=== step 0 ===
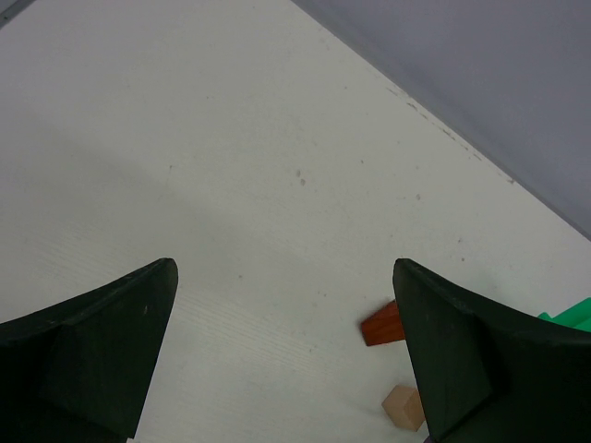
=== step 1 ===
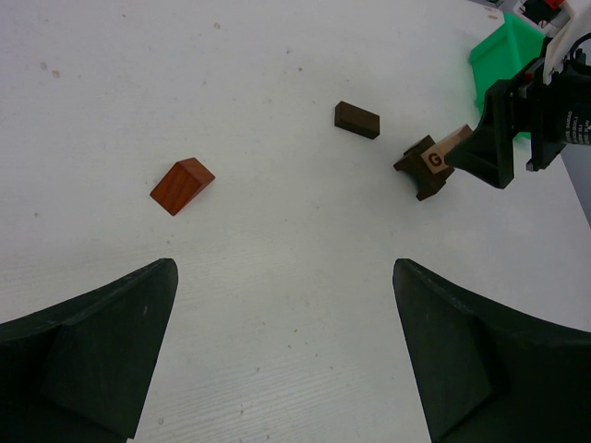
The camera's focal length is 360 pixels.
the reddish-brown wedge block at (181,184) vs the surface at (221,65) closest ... reddish-brown wedge block at (181,184)
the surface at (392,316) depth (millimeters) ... 406
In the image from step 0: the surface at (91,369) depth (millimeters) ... 90
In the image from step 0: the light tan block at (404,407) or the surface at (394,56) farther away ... surface at (394,56)
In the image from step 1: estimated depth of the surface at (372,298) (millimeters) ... 403
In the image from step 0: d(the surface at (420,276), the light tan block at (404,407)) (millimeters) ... 299
